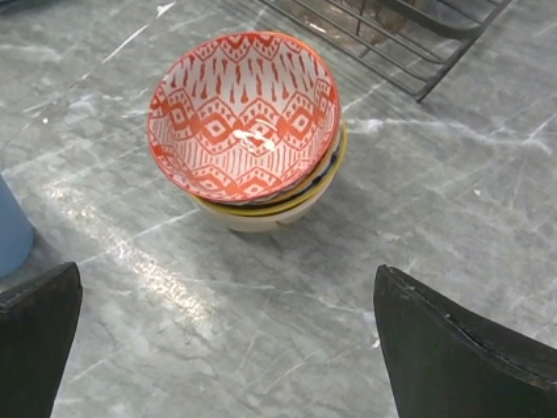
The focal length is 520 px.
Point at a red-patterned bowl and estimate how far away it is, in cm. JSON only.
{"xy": [246, 111], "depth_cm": 36.3}
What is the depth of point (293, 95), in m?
0.349
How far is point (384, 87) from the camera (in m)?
0.462
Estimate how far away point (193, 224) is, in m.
0.407
